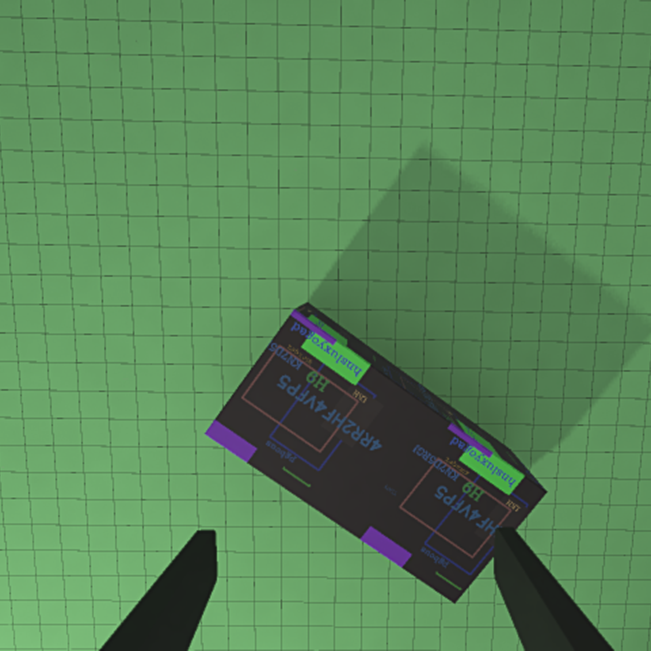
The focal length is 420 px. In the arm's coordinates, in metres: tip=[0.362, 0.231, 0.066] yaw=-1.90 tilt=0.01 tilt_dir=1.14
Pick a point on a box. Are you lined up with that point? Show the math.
Box: at (376, 452)
Where the gripper would land: (357, 434)
Error right in the picture ≈ 0.010 m
Error up in the picture ≈ -0.009 m
Picture right, in the arm's axes = (cos(yaw), sin(yaw)) = (cos(-1.90), sin(-1.90)) = (-0.323, -0.946)
Picture up, in the arm's axes = (-sin(yaw), cos(yaw)) = (0.946, -0.323)
Move = error right × picture right + error up × picture up = 0.010 × (-0.323, -0.946) + (-0.009) × (0.946, -0.323) = (-0.012, -0.007) m
New position = tip + move = (0.362, 0.231) + (-0.012, -0.007) = (0.350, 0.224) m
Length of the move = √((-0.012)² + (-0.007)²) = 0.014 m
Lined up (within 0.02 m)? 0.014 < 0.02, so yes
